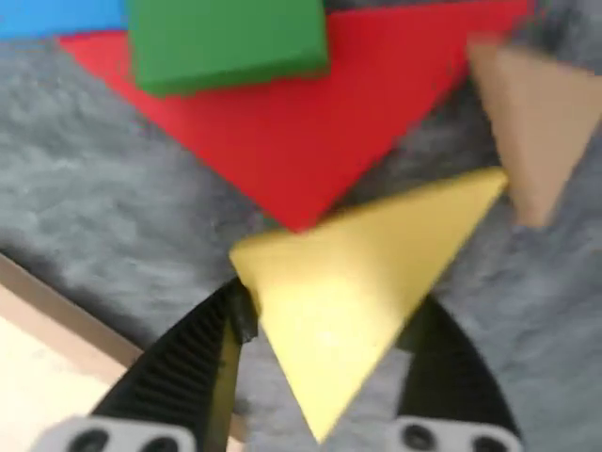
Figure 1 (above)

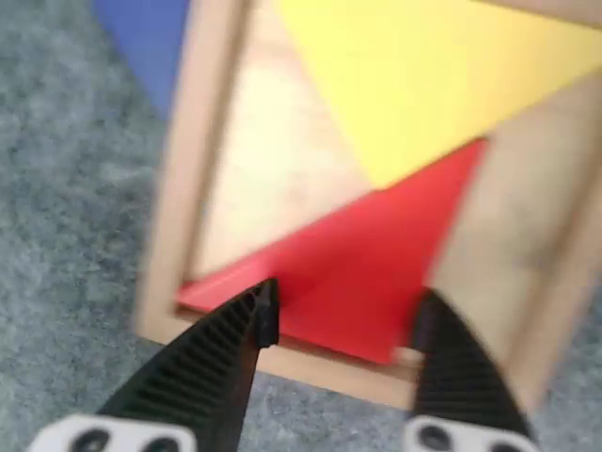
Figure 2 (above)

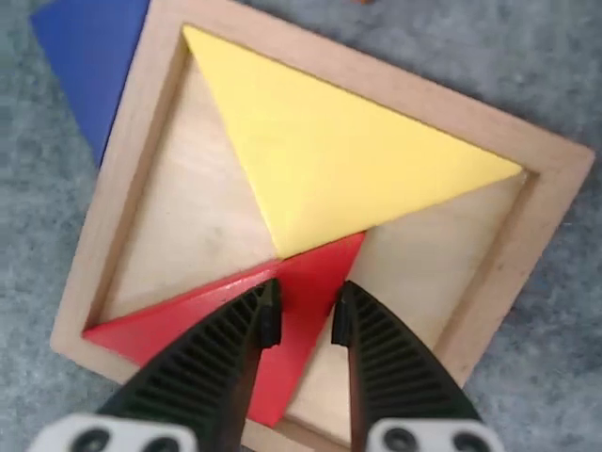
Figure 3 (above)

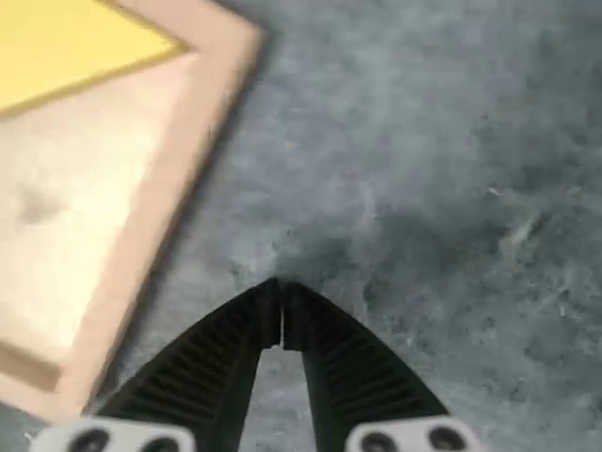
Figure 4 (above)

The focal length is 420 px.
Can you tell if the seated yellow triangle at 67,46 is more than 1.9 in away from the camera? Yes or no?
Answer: yes
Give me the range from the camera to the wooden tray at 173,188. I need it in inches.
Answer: 4 in from the camera.
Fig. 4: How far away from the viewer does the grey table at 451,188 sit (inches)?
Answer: About 4 in.
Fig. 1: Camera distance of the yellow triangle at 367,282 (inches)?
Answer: The depth is 4 in.
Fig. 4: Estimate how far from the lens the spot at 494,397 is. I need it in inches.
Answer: I'd estimate 5 in.
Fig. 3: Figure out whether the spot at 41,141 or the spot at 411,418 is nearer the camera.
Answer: I'd say the spot at 411,418.
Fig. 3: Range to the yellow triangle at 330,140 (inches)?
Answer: About 5 in from the camera.
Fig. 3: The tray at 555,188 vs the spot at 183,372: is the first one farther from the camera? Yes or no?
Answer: yes
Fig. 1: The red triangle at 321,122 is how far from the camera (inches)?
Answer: That's 4 in.
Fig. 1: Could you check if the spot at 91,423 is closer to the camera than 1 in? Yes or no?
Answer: no
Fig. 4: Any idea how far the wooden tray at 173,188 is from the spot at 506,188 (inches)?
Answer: Somewhere around 3 in.
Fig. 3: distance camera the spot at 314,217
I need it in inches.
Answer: Estimated at 5 in.
